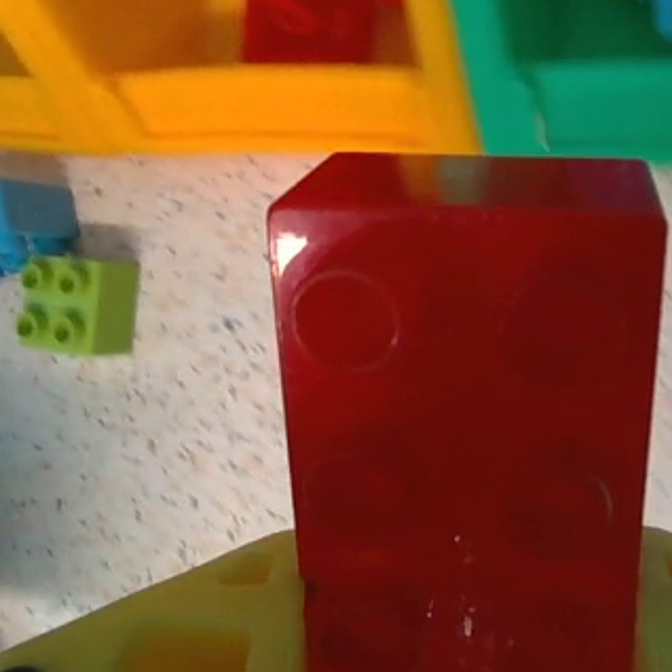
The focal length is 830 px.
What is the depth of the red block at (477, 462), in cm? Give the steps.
Real size ≈ 3.0 cm
Edges: (289, 459), (644, 466)
Apparent size = sqrt((644 - 289)^2 + (466 - 459)^2) = 355 px
Depth = focal length * real size / apparent size = 830 * 3.0 / 355 = 7.0 cm
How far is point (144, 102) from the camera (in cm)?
23.5
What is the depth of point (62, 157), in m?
0.300
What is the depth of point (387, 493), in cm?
7.0
